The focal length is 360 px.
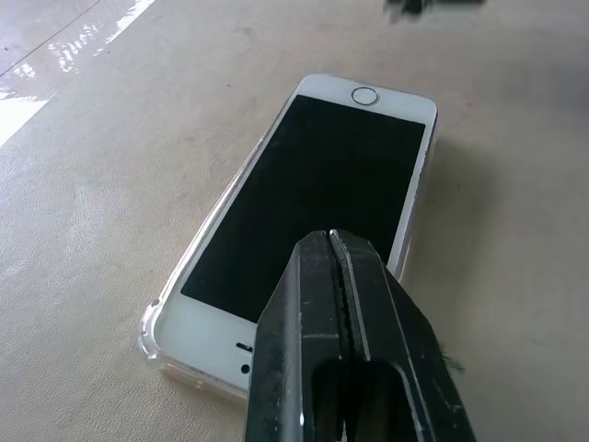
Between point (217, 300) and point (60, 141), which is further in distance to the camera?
point (60, 141)

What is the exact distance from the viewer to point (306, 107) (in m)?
0.147

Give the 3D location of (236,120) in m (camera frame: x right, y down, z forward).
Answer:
(-0.027, -0.048, 0.170)

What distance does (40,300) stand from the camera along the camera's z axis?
118 millimetres

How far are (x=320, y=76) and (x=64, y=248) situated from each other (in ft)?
0.397

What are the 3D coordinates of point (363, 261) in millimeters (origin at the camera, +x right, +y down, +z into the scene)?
(14, 8, 72)

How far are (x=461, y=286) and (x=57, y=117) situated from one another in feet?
0.628

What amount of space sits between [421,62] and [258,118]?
0.093 metres

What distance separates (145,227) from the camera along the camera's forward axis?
0.136 meters

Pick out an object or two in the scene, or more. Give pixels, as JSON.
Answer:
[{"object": "white smartphone", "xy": [317, 189]}, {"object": "clear plastic phone case", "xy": [149, 334]}]

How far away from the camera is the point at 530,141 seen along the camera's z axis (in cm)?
15.9

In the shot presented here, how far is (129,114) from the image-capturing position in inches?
6.82

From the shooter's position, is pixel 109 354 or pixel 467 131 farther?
pixel 467 131

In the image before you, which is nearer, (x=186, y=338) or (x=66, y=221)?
(x=186, y=338)

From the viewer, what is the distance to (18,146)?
0.160 m

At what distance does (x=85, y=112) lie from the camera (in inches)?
6.85

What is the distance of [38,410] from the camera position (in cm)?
9.9
